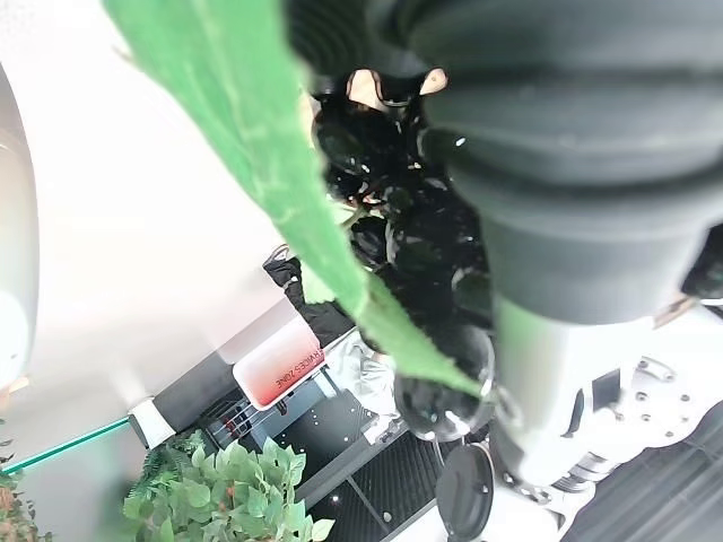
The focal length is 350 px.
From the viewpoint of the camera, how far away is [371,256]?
0.384 ft

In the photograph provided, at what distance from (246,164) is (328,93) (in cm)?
3.6

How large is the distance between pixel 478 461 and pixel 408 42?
26.1 centimetres

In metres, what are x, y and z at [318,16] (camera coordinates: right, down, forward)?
(-0.009, -0.047, 0.060)

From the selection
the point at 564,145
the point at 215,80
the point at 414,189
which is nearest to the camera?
the point at 564,145

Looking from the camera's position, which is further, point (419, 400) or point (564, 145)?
point (419, 400)

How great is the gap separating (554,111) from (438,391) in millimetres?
82

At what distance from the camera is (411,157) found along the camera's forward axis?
0.103 meters

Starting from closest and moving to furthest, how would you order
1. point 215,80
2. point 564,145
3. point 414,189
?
point 564,145 → point 215,80 → point 414,189

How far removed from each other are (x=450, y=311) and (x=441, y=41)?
0.061 m

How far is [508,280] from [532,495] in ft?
0.799

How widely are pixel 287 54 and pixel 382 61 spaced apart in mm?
17

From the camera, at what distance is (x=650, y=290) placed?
0.171 ft

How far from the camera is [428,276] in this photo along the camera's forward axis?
9.5 centimetres

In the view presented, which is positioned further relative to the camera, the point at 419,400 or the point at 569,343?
the point at 419,400

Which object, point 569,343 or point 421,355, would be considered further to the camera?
point 421,355

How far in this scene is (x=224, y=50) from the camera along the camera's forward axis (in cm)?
6.5

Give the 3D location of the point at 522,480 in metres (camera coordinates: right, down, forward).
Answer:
(0.103, 0.127, 0.238)

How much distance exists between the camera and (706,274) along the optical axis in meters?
0.109

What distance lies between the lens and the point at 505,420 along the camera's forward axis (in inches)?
3.09

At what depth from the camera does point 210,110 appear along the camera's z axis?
0.266 ft

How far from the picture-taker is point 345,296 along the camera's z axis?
0.092m

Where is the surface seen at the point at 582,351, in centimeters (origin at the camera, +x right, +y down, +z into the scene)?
(3.6, 1.0, 6.1)
